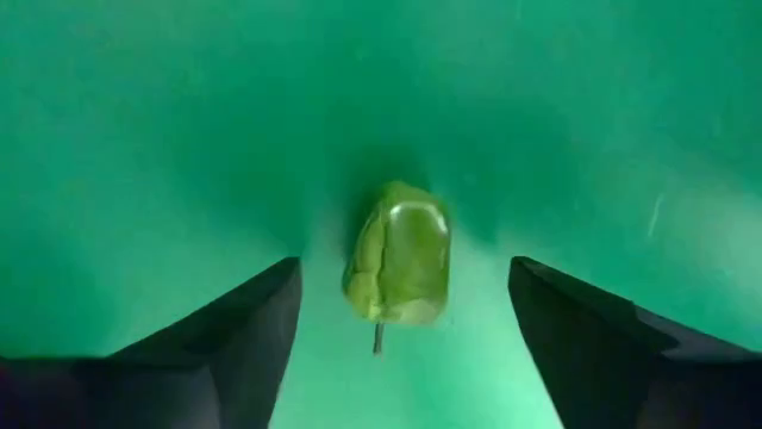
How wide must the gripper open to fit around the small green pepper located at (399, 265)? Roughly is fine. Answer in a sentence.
To fit around the small green pepper located at (399, 265), the fingers should spread 3 cm.

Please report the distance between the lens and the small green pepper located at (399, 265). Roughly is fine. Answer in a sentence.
Judging by eye, the small green pepper located at (399, 265) is 10 cm from the camera.

